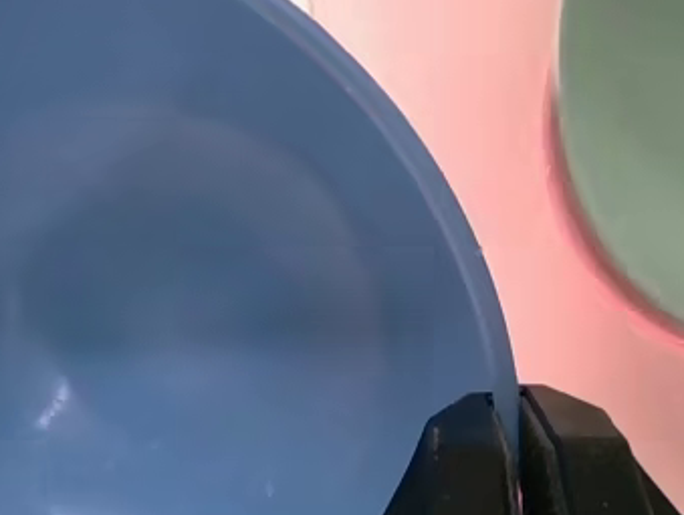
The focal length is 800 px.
Distance of point [75, 124] from the lens? -> 13.1 cm.
camera to point [444, 413] distance pls -> 8.4 cm.
How far from point [198, 293] is point [444, 413]? -> 7.0 cm.
Range to point [319, 87]? -> 9.5 cm.
Under 5.8 cm from the camera, point [346, 67]? -> Nope.
What's the z-distance of point [319, 43] from the camera? -> 8.1 cm.
Measure how far point [67, 251] and point [346, 67] are from each other. -> 8.4 cm.
